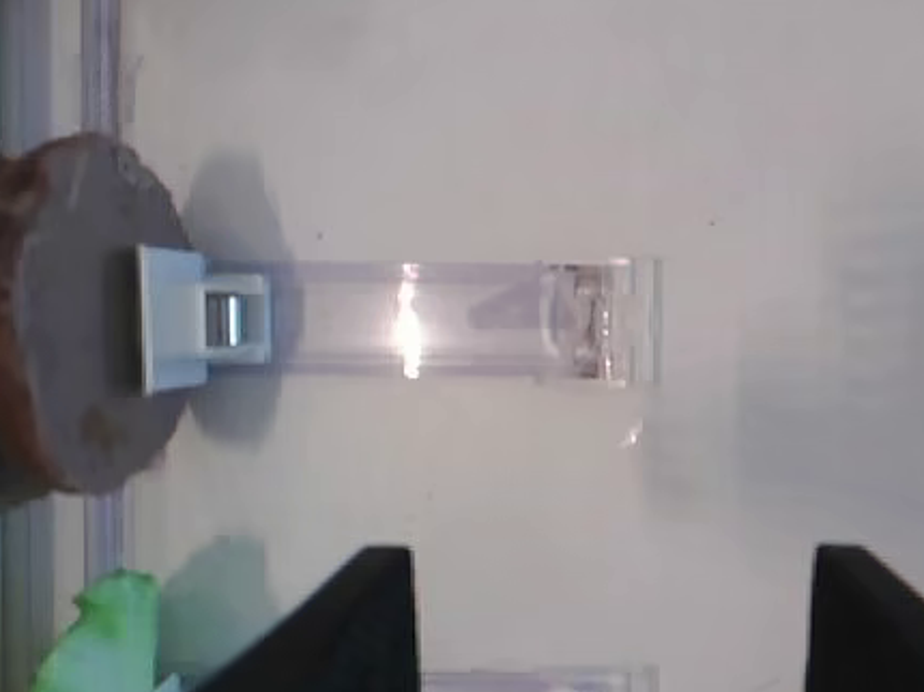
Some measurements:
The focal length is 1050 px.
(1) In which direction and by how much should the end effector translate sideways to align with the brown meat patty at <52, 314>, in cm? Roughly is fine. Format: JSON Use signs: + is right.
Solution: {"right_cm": -13}
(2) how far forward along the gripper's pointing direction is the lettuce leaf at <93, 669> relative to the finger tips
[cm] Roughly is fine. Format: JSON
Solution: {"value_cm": 12}
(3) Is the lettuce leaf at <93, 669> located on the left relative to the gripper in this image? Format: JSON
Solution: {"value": true}
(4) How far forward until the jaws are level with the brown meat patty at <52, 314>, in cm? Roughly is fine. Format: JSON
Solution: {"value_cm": 13}
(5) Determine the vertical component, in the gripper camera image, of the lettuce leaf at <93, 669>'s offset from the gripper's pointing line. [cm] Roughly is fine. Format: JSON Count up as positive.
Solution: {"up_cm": -9}
